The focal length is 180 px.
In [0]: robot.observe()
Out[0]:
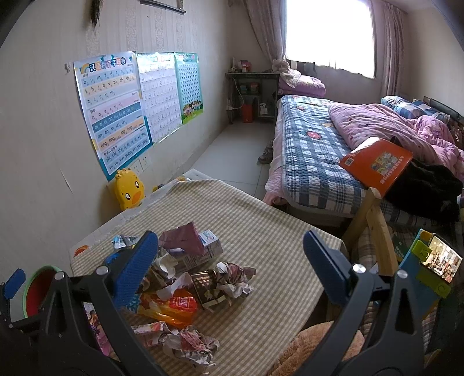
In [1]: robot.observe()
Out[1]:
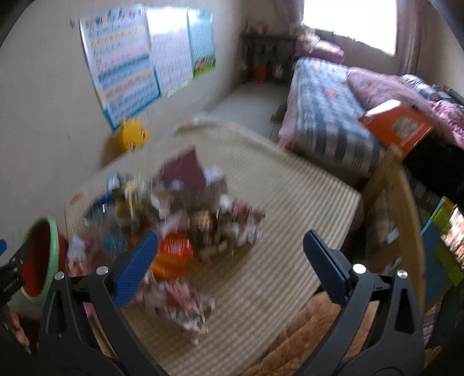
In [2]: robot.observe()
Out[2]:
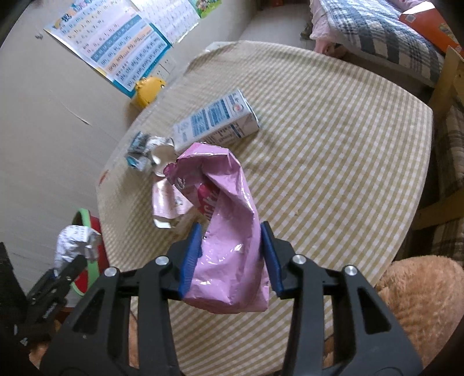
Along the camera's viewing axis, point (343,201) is 153 mm out.
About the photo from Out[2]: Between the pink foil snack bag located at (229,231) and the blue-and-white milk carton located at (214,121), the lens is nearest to the pink foil snack bag.
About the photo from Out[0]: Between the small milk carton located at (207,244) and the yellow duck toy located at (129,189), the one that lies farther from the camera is the yellow duck toy.
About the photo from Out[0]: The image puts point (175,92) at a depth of 1122 mm.
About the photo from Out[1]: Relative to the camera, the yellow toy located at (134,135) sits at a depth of 721 mm.
